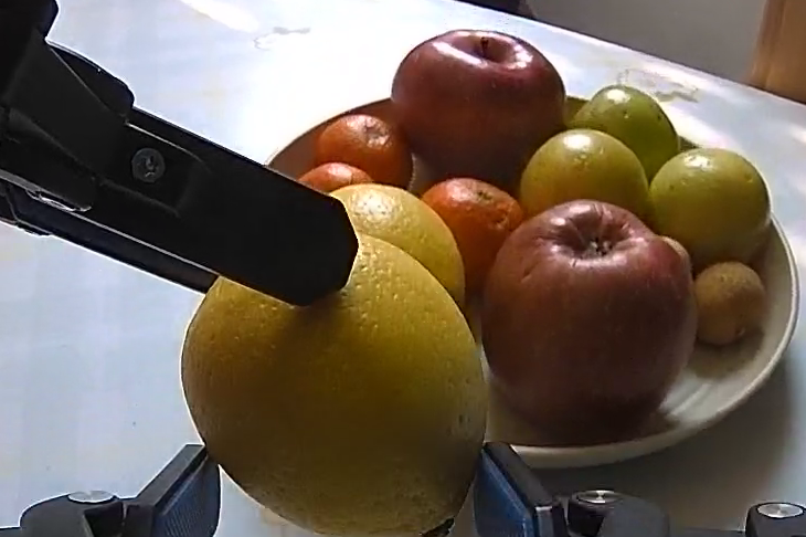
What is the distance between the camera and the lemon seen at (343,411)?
122mm.
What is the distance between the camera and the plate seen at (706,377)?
248mm.
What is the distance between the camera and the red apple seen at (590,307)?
208mm.
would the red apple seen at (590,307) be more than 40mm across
Yes.
